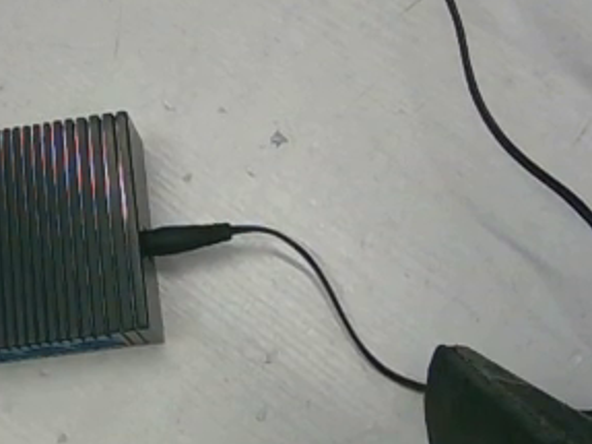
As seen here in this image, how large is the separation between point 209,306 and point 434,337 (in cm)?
6.9

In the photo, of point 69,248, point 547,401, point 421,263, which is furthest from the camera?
point 421,263

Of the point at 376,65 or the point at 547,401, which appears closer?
the point at 547,401

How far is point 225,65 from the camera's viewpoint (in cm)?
29.4

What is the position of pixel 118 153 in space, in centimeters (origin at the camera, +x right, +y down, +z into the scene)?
(-5.2, -2.0, 25.7)

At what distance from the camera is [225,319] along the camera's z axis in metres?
0.273

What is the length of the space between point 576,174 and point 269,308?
10.5 cm

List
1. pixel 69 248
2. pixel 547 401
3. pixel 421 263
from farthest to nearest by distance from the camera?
pixel 421 263 > pixel 69 248 > pixel 547 401

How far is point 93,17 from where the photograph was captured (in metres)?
0.297

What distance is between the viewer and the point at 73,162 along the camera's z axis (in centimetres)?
25.6

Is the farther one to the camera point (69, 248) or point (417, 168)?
point (417, 168)

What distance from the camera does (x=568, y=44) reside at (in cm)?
30.0

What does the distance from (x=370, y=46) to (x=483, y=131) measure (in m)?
0.046

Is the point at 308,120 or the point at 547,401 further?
the point at 308,120

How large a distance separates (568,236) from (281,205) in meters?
0.088

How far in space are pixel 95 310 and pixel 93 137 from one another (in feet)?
0.167

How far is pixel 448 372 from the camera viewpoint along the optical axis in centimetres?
13.8

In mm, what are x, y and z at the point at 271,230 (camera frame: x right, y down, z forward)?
(-8, 3, 266)

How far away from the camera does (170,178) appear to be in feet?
0.931

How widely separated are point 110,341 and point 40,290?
0.026m

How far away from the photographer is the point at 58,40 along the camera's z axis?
29.4 centimetres

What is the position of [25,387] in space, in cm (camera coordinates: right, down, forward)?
(-8.3, 5.0, 26.5)

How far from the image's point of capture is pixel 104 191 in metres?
0.254
